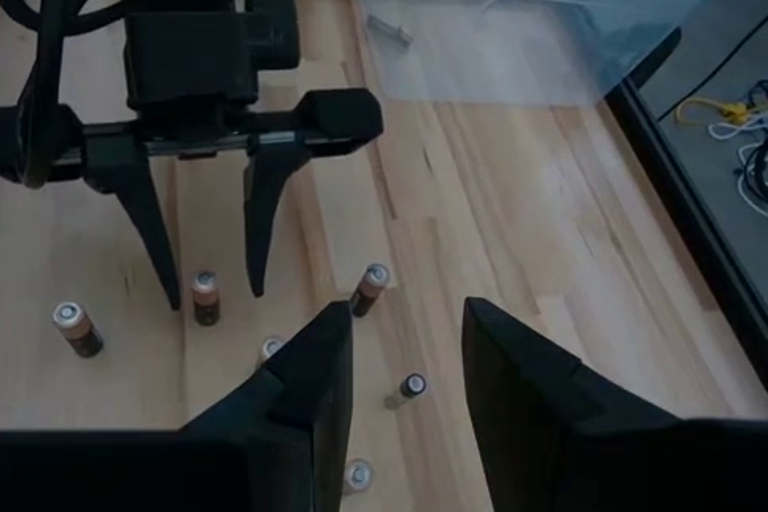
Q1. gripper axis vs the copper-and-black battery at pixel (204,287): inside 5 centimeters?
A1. no

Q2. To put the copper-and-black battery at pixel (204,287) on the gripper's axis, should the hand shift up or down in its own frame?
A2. down

